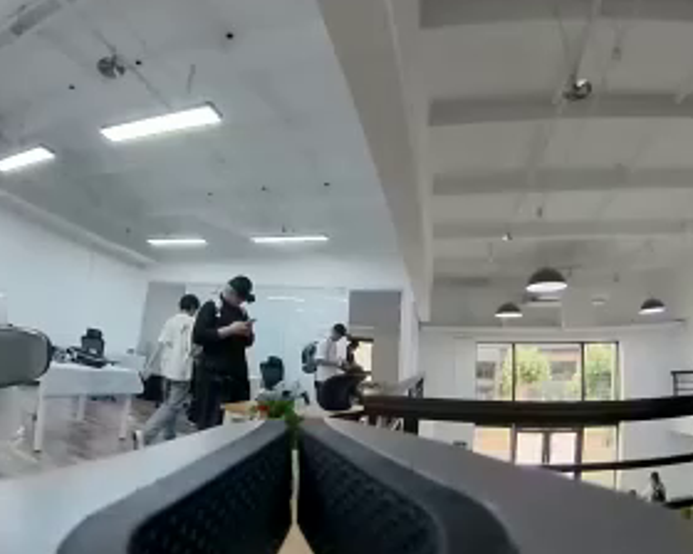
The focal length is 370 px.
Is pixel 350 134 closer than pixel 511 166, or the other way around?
pixel 350 134

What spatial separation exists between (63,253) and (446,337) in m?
7.78

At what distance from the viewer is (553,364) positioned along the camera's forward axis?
7.48m

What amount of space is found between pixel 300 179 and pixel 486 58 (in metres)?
3.24

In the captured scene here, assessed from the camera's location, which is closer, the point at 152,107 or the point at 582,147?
the point at 152,107

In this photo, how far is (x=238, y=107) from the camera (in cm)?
386.7

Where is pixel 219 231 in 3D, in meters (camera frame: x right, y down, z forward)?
(-2.581, -0.915, 7.239)

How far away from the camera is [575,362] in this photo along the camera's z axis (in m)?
7.41

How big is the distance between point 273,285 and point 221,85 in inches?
161.28

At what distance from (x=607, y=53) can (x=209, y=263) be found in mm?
7009

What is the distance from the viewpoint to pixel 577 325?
7.40 m

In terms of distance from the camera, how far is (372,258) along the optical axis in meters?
6.80

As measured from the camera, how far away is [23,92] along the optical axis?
10.518ft

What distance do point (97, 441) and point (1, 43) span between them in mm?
4402

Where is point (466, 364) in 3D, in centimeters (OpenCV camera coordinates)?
(252.0, 184.5, 777.6)

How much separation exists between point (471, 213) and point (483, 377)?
11.509ft

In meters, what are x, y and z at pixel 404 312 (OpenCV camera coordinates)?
(1.017, 0.629, 6.568)

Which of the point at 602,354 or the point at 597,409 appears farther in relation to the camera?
the point at 602,354

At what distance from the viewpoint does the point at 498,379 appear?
7635 mm

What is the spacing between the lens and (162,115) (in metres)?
2.60

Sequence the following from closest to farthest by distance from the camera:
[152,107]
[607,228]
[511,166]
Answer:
[152,107] → [511,166] → [607,228]

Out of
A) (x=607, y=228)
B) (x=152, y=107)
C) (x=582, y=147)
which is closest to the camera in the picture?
(x=152, y=107)

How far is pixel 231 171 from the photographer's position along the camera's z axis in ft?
17.66
